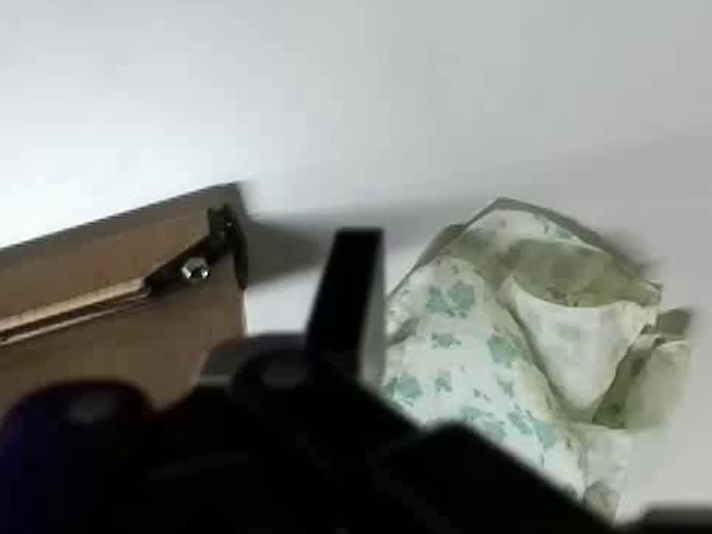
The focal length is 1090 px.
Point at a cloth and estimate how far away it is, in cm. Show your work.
Position in the image: (536, 353)
Endpoints: (405, 278), (669, 411)
Size in the image = √((669 − 405)² + (411 − 278)²) = 296 px
Physical size ≈ 15.0 cm
Distance from the camera = focal length × physical size / size in the image = 1090 × 15.0 / 296 = 55.2 cm
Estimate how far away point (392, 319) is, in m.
0.55
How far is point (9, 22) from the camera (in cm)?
49.2
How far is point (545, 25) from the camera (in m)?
0.54
